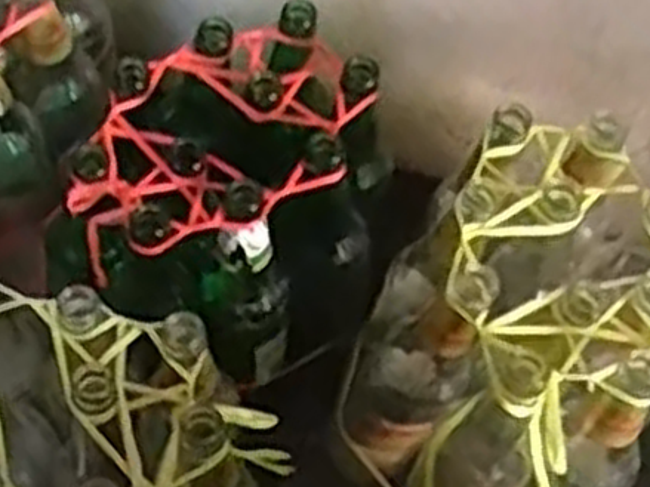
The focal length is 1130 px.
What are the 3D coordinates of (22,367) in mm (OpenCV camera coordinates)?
(-207, 85, 763)

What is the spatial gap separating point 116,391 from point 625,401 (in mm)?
300

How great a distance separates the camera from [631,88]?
0.855 metres

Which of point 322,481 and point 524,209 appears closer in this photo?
point 524,209

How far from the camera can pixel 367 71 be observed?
766mm

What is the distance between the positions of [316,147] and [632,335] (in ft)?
0.755

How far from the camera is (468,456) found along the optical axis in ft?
2.419

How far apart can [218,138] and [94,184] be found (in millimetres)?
152

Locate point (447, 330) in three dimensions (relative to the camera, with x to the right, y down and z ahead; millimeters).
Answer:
(77, 55, 728)

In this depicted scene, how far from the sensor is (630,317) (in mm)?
718

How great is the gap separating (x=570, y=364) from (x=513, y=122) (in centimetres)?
17.1

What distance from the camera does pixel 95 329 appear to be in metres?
0.676

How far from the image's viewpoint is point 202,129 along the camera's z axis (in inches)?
33.56

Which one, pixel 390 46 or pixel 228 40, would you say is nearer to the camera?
pixel 228 40

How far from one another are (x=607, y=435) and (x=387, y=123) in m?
0.348

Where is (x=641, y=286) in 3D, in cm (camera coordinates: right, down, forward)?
(19.5, 2.6, 71.8)

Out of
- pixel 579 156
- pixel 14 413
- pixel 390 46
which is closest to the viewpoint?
pixel 14 413

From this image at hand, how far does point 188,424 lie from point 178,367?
4.5 cm

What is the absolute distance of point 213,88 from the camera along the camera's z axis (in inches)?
31.42

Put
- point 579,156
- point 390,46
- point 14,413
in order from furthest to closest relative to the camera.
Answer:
point 390,46 → point 579,156 → point 14,413

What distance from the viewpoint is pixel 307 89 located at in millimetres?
815

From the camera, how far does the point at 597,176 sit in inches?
31.74

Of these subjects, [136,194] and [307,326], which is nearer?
[136,194]
